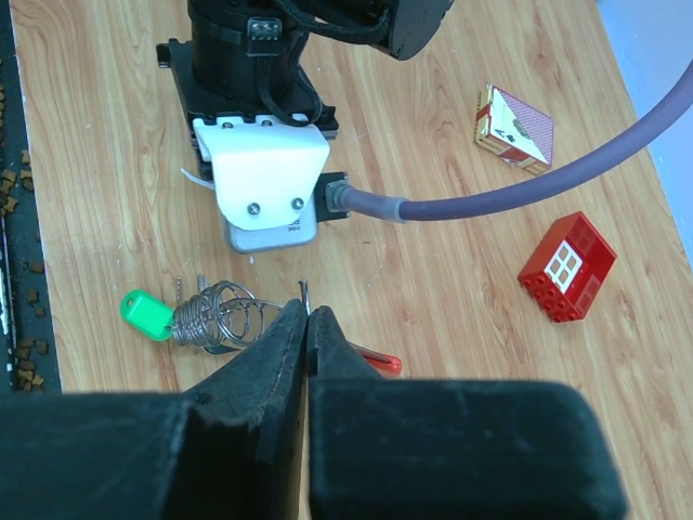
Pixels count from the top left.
I'd like to know the distance between point <543, 80> and point <386, 44>. In inches, please.
18.4 inches
Distance of point <86, 76> from the lens? In inches, please.
13.0 inches
Distance of point <217, 301> from the lens? In inches, please.
11.4 inches
I wonder if point <369, 64> is further away from the camera than point <543, 80>. Yes or no?
No
Estimate the distance from the camera to point <338, 99>. In inches, please.
16.8 inches
Compare the depth of point <501, 218> and point <386, 44>. Which is farther?
Point <501, 218>
what's the real distance point <217, 301> to point <338, 99>
In inches, please.
9.2 inches
how far is it point <369, 64> to point <501, 218>
In inches, please.
8.0 inches
